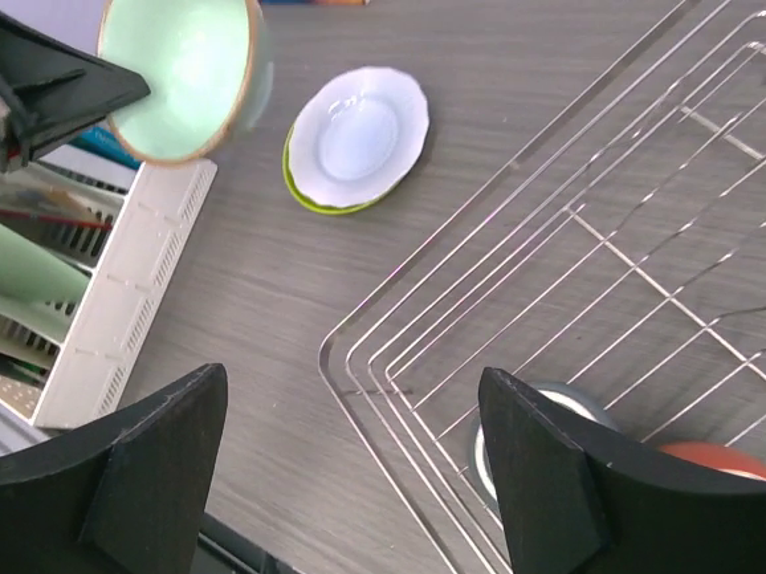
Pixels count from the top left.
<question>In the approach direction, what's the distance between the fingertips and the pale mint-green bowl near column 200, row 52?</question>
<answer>approximately 256 millimetres</answer>
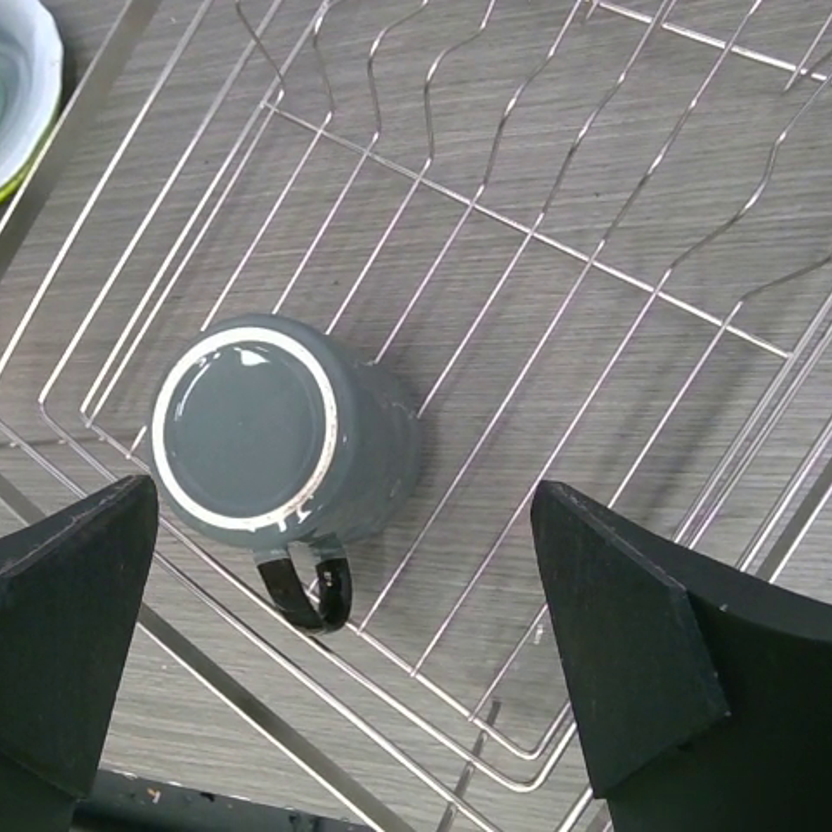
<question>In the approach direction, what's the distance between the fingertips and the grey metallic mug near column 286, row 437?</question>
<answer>approximately 60 millimetres</answer>
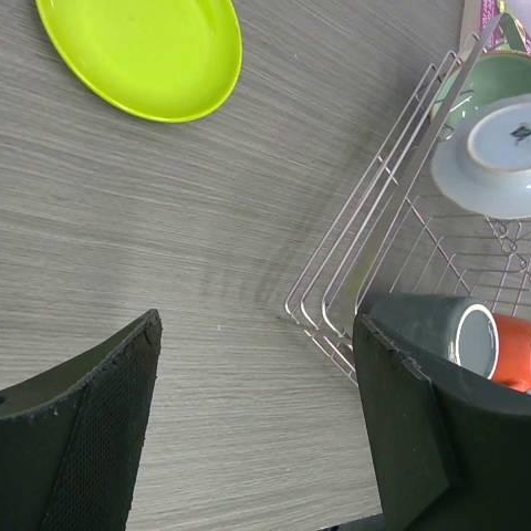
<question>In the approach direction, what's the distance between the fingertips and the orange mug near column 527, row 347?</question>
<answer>approximately 109 millimetres</answer>
